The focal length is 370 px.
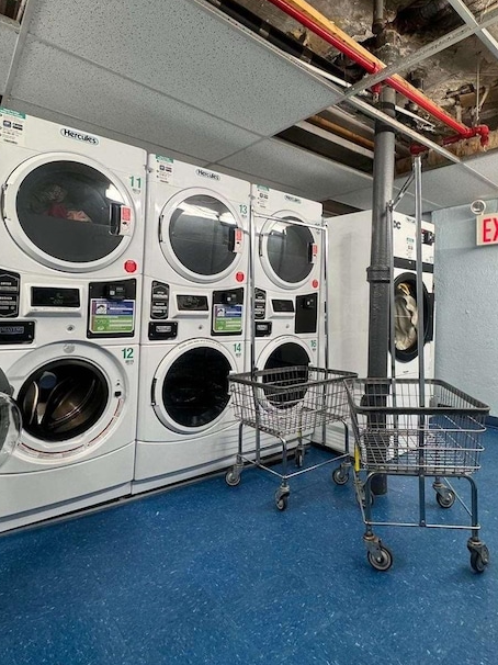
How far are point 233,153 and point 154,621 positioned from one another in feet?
9.33

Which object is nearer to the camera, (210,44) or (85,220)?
(210,44)

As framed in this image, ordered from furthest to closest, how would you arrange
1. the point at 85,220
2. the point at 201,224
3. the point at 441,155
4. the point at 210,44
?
the point at 441,155 > the point at 201,224 > the point at 85,220 > the point at 210,44

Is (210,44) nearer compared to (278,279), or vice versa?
(210,44)

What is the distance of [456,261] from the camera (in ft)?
12.2

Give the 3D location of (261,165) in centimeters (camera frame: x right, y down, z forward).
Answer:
(12, -147, 310)

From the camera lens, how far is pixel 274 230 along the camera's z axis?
102 inches

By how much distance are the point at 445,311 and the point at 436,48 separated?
2.86 m

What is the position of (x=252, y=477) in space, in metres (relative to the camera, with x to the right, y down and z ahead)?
(0.04, 0.92, 2.52)

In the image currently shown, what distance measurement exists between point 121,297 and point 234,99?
52.1 inches

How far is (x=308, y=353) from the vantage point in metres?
2.85

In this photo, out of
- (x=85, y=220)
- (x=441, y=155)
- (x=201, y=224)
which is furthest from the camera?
(x=441, y=155)

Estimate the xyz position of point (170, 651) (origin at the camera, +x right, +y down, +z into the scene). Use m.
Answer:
(-0.24, 1.00, 1.32)

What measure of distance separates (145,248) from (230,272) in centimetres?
55

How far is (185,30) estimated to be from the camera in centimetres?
156

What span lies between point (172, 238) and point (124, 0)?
1.09m

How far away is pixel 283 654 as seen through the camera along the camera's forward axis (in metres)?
1.28

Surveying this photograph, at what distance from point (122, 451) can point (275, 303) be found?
1304 millimetres

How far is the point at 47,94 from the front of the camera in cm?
223

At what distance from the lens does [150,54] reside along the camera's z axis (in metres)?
1.74

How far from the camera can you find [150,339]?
216cm

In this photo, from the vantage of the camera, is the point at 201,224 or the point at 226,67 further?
the point at 201,224

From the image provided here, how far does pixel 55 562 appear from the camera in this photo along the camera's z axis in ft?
5.74
